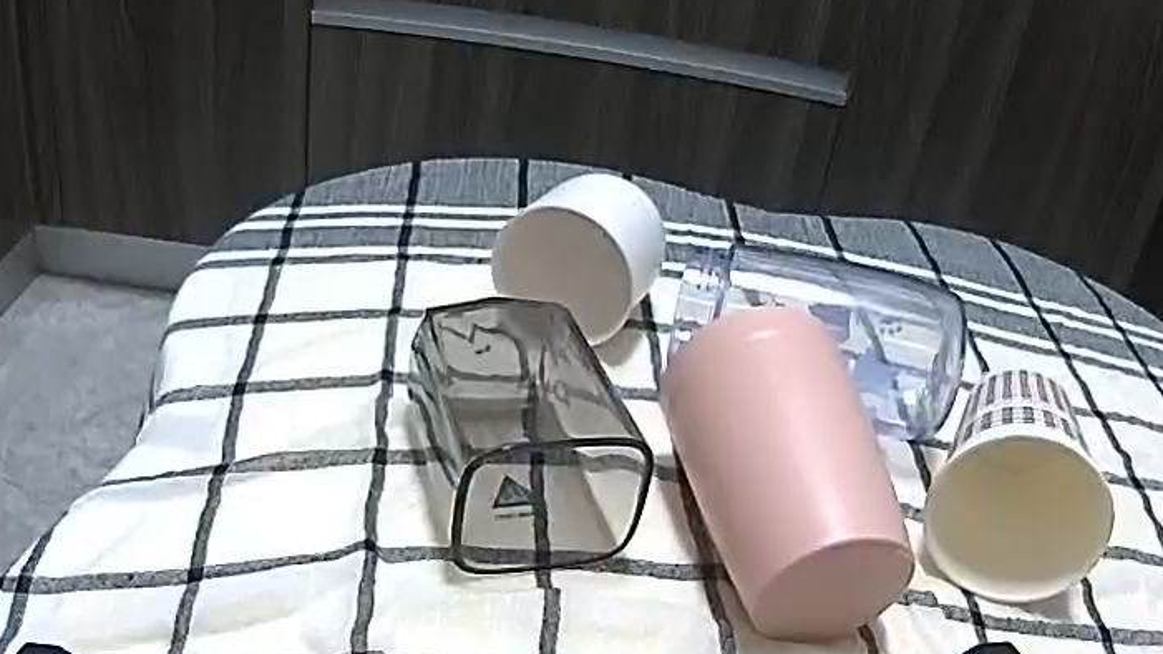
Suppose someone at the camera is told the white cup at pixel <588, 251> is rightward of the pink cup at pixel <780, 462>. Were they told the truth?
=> no
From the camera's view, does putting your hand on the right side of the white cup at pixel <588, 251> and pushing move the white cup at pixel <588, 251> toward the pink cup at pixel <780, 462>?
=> no
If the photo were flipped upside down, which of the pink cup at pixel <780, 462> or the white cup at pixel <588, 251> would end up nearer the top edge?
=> the pink cup
